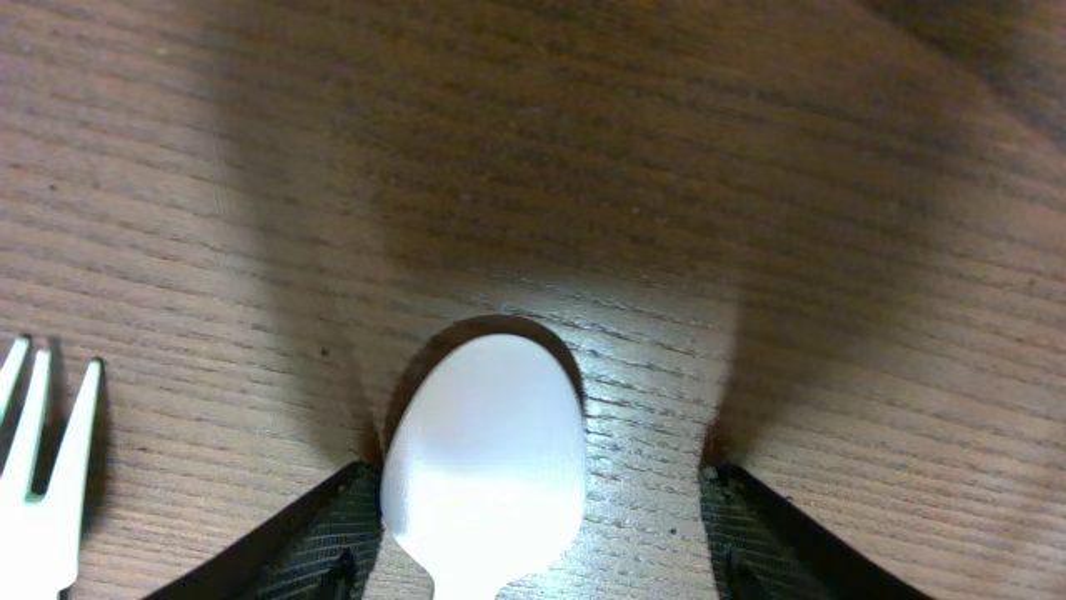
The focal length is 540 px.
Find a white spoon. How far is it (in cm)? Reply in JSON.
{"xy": [483, 480], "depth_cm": 8.3}
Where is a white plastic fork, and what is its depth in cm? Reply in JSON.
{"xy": [39, 517], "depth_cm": 8.7}
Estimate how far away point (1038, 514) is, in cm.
10.1
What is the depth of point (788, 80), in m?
0.065
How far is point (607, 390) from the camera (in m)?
0.088
